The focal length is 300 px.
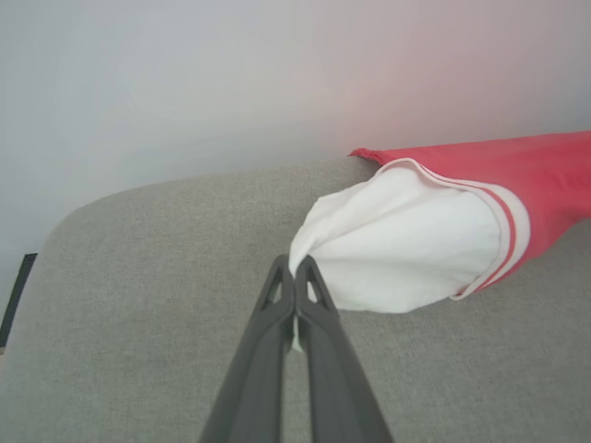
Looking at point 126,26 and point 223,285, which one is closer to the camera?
point 223,285

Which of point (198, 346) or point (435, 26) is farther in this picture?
point (435, 26)

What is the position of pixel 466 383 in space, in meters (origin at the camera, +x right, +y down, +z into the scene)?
(0.110, 0.104, 0.193)

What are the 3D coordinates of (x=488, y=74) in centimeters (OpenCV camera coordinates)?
(23.4, -17.9, 35.3)

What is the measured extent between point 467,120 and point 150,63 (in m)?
0.415

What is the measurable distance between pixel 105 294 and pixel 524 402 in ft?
1.028

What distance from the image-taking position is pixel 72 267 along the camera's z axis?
0.892 feet

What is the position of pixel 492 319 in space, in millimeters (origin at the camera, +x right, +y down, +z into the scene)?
(139, 69, 211)

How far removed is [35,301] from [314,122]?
0.358 meters

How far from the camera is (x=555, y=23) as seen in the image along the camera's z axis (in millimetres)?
302

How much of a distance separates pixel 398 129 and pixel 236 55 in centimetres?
23.8

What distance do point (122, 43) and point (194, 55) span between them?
0.074m

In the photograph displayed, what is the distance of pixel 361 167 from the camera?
11.91 inches

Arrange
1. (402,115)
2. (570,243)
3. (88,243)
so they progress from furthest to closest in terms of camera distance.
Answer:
(402,115) → (88,243) → (570,243)

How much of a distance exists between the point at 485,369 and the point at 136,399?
23.4 centimetres

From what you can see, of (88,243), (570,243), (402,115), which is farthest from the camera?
(402,115)

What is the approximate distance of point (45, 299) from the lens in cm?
25.8

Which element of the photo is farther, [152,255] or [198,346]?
[152,255]

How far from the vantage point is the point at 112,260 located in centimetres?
26.9

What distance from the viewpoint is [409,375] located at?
0.651ft

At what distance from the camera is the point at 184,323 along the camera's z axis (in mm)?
231

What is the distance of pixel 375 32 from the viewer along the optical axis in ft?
1.013

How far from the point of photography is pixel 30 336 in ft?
0.795
